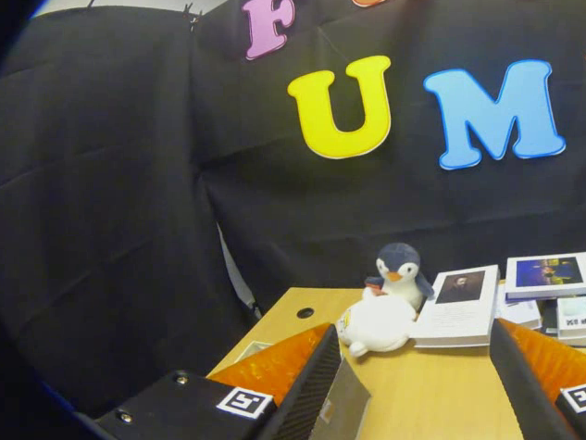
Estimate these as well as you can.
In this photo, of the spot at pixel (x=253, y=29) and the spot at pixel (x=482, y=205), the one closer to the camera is the spot at pixel (x=482, y=205).
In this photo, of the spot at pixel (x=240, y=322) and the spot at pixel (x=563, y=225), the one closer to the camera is the spot at pixel (x=563, y=225).
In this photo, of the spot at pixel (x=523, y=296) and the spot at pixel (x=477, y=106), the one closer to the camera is the spot at pixel (x=523, y=296).
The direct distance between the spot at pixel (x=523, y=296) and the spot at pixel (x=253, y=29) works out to 1309 millimeters.
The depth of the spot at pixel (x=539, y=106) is 532 millimeters.
